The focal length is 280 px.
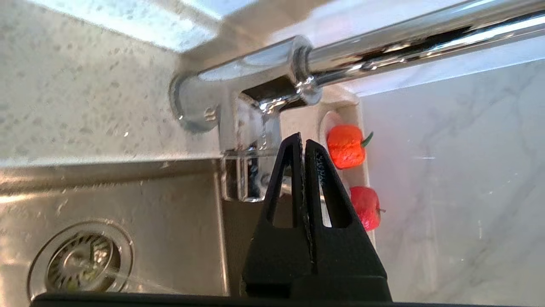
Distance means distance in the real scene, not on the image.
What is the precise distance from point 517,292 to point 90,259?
623 millimetres

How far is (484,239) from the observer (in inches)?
17.61

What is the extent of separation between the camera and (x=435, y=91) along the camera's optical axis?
0.485 metres

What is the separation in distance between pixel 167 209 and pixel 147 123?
0.920ft

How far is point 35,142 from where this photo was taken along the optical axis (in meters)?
0.157

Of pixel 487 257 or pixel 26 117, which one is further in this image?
pixel 487 257

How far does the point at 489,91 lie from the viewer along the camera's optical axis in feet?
1.451

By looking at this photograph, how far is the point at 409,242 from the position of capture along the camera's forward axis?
1.665 feet

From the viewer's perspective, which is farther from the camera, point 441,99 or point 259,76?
point 441,99

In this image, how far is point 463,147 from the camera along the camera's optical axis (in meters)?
0.463

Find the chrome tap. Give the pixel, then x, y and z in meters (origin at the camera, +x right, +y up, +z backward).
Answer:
(383, 56), at (0.067, 0.062, -0.169)

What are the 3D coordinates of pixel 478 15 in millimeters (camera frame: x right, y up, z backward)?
(107, 74, -144)

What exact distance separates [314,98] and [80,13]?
0.550ft

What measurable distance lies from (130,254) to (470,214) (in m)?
0.541

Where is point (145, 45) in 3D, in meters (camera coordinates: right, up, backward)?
(-0.105, 0.091, -0.224)

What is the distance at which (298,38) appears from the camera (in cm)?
19.3

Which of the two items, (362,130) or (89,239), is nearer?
(89,239)

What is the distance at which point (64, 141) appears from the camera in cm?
16.9
